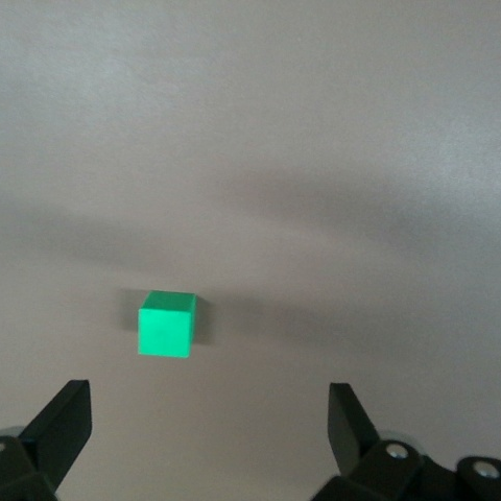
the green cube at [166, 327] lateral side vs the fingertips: left
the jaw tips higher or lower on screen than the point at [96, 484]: higher
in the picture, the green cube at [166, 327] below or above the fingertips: above
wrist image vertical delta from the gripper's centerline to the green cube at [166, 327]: 5 millimeters up
